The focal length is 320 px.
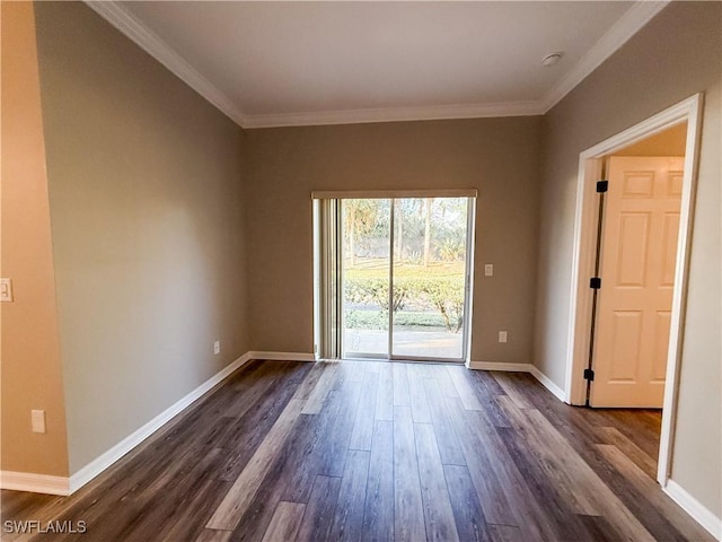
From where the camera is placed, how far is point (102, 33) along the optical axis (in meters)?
1.87

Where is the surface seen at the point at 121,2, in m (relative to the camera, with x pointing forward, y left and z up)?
(1.87, 1.42, 1.58)

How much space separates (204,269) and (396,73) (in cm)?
239

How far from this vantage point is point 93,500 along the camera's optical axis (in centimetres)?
169

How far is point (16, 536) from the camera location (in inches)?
58.1

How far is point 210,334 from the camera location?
3031 millimetres

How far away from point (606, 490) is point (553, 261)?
190 centimetres

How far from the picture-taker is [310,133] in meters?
3.54

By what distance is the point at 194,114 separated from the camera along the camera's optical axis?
2764 mm

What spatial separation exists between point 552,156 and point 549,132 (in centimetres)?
26

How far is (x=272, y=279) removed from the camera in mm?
3760

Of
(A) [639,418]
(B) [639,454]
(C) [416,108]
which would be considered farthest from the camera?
(C) [416,108]

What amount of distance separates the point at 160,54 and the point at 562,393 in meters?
4.25

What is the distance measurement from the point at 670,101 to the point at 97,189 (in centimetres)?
331

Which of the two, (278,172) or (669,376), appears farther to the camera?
(278,172)

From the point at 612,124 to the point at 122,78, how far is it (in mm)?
3322

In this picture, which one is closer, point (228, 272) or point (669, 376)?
point (669, 376)

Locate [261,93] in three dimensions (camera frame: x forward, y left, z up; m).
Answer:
(2.99, 0.94, 1.68)

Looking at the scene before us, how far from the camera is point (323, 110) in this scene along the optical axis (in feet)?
11.0

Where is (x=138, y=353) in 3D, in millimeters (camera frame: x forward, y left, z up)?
(2186, 1537, -572)

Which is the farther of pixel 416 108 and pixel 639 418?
pixel 416 108

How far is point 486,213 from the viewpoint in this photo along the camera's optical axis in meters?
3.40

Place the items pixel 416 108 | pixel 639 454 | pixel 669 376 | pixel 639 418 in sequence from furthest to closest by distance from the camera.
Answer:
pixel 416 108, pixel 639 418, pixel 639 454, pixel 669 376
